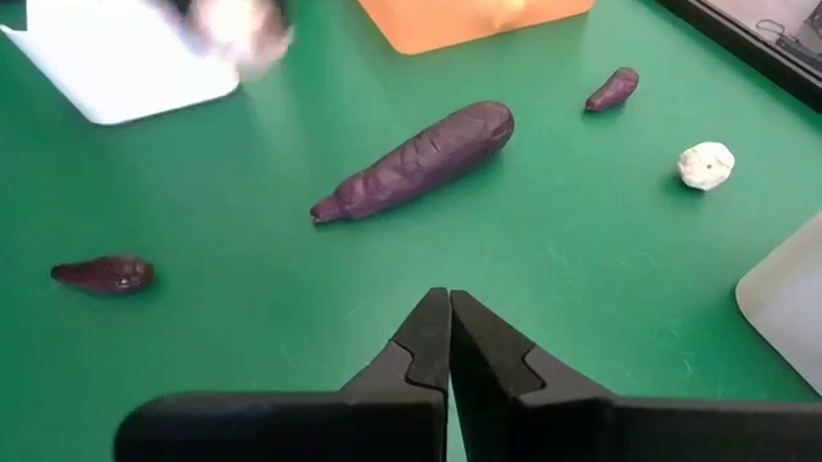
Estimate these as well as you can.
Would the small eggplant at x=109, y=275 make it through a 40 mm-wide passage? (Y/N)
Y
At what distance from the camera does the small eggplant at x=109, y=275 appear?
The distance from the camera to the small eggplant at x=109, y=275 is 243 mm.
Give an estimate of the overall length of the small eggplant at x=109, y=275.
The object referred to as the small eggplant at x=109, y=275 is roughly 59 mm long.
